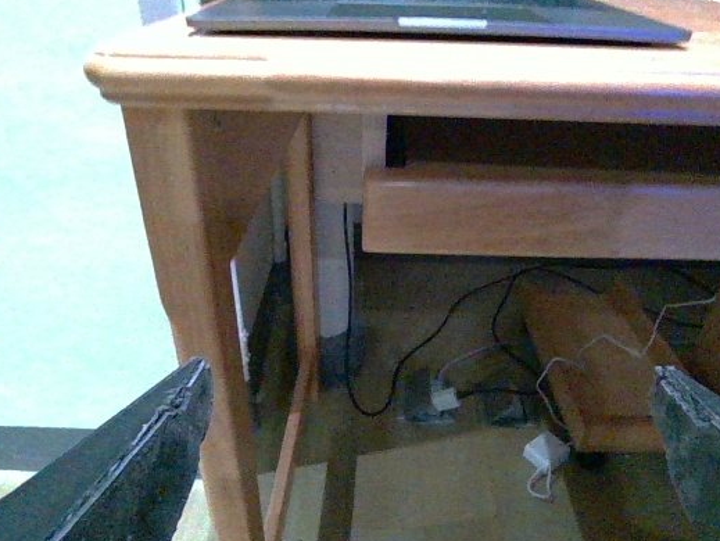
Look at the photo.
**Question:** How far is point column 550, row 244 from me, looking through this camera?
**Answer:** 0.308 metres

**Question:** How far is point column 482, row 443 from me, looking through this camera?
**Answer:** 1.001 metres

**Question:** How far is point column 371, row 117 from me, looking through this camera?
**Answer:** 0.292 metres

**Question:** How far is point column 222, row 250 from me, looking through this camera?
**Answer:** 0.377 metres

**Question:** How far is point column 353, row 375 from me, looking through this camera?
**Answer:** 1.133 metres

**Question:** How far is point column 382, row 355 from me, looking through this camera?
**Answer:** 1.186 metres

